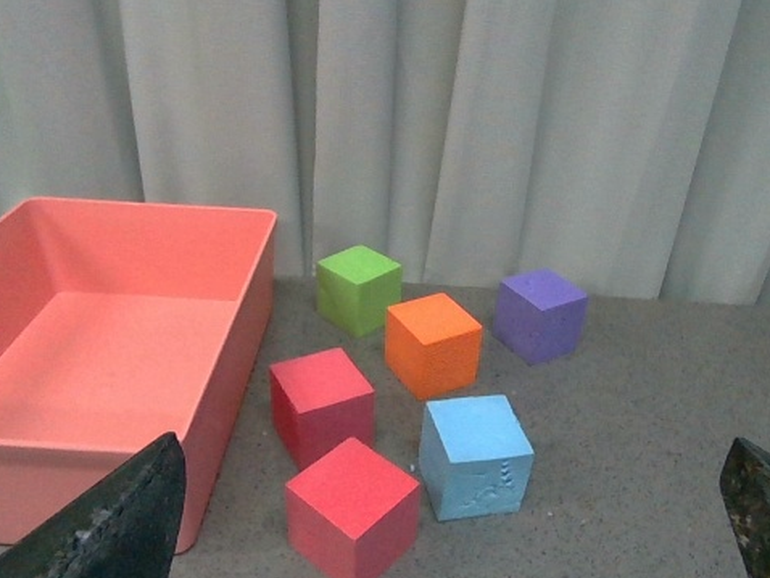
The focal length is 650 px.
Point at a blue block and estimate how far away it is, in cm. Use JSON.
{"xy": [474, 448], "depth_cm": 42.1}
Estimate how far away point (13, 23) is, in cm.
57.4
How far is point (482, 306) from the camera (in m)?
0.690
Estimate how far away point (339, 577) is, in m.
0.389
